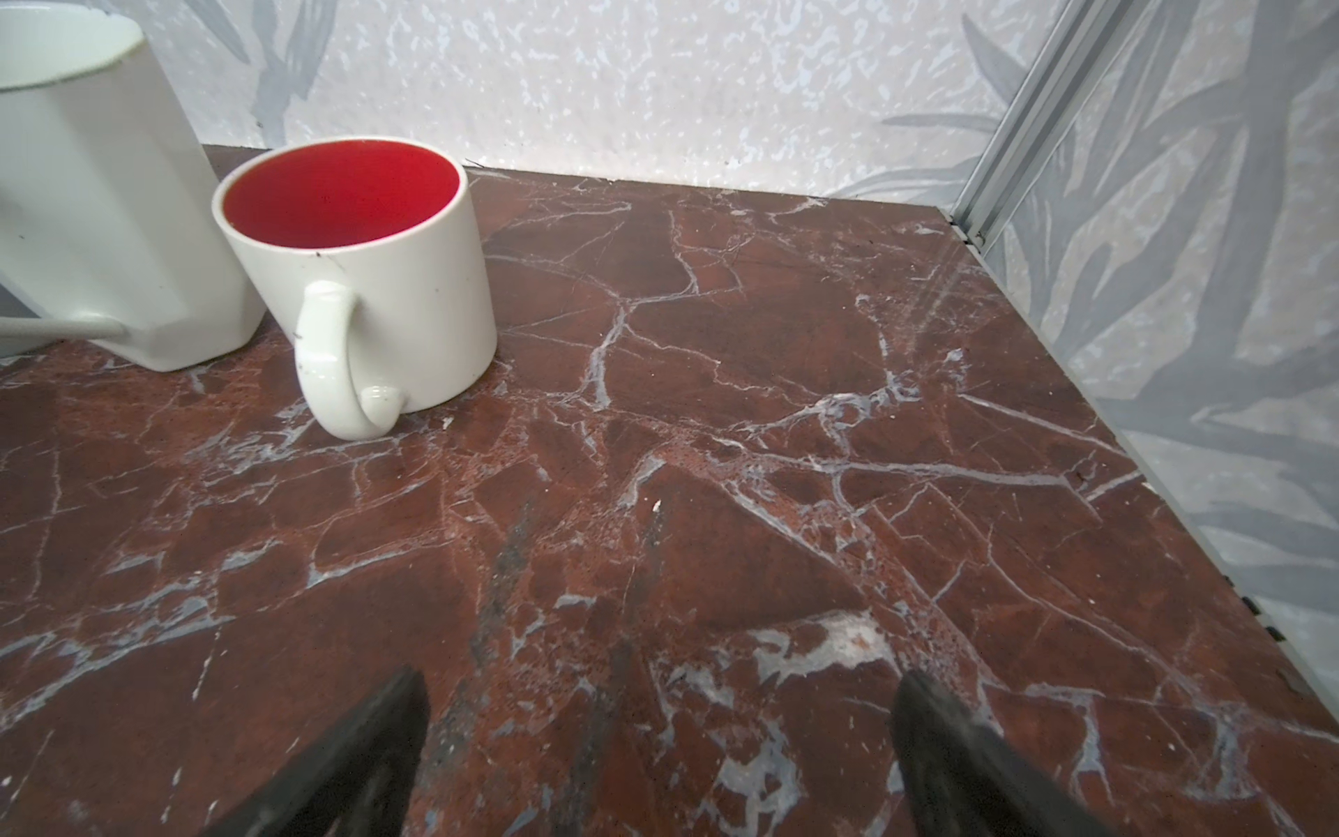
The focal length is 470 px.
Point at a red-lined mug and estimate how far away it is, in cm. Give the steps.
Pixel: (376, 289)
Endpoints: (275, 318), (476, 217)
Size in the image = sqrt((476 - 275)^2 + (318 - 217)^2) = 225 px
Physical size: about 8.1 cm
Depth = focal length * physical size / size in the image = 470 * 8.1 / 225 = 16.9 cm
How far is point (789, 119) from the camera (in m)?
0.388
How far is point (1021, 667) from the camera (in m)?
0.172
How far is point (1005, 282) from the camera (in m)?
0.416
